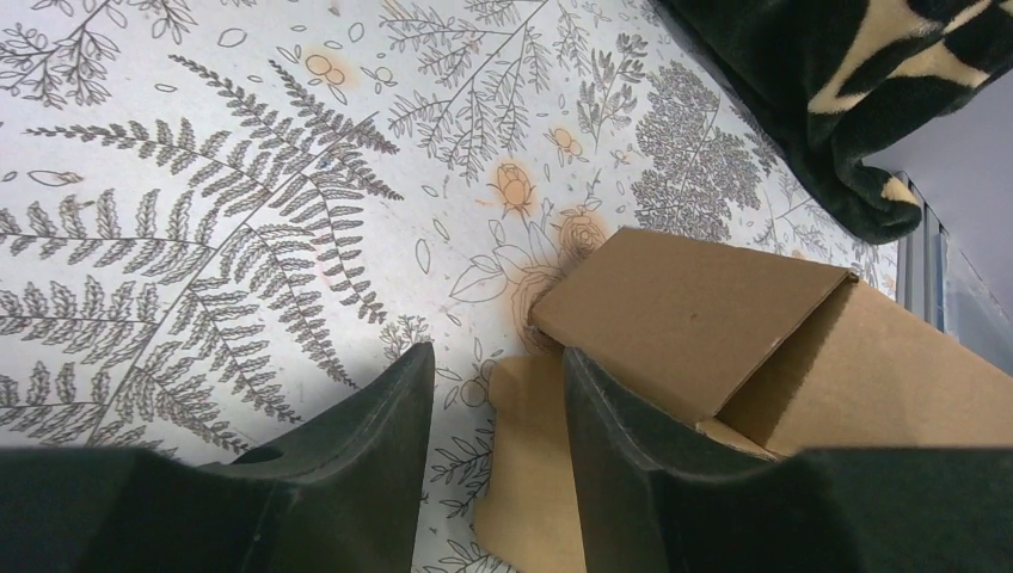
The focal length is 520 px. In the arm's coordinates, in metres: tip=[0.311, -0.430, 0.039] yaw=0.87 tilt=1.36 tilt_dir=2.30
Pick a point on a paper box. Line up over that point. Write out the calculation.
Paper box: at (765, 346)
Going straight down, the gripper lands at: (458, 377)
Error right in the image ≈ 0.043 m
Error up in the image ≈ -0.006 m (measured in the arm's xy plane; from this camera angle, the point appears above the landing spot)
Image right, in the arm's axes = (cos(yaw), sin(yaw)) = (cos(0.87), sin(0.87)) = (0.645, 0.764)
Image up, in the arm's axes = (-sin(yaw), cos(yaw)) = (-0.764, 0.645)
Move = error right · image right + error up · image up = 0.043 · (0.645, 0.764) + (-0.006) · (-0.764, 0.645) = (0.032, 0.029) m
New position = tip + move = (0.311, -0.430) + (0.032, 0.029) = (0.343, -0.401) m
Distance to move = √(0.032² + 0.029²) = 0.043 m
Lined up already (within 0.02 m)? 0.043 ≥ 0.02, so no
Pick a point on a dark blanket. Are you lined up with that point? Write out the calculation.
Dark blanket: at (846, 68)
Going straight down, the gripper lands at: (458, 377)
Error right in the image ≈ 0.212 m
Error up in the image ≈ 0.203 m
Image right, in the arm's axes = (cos(yaw), sin(yaw)) = (cos(0.87), sin(0.87)) = (0.645, 0.764)
Image up, in the arm's axes = (-sin(yaw), cos(yaw)) = (-0.764, 0.645)
Move = error right · image right + error up · image up = 0.212 · (0.645, 0.764) + 0.203 · (-0.764, 0.645) = (-0.018, 0.293) m
New position = tip + move = (0.311, -0.430) + (-0.018, 0.293) = (0.293, -0.137) m
Distance to move = √((-0.018)² + 0.293²) = 0.294 m
Lined up (within 0.02 m)? 0.294 ≥ 0.02, so no
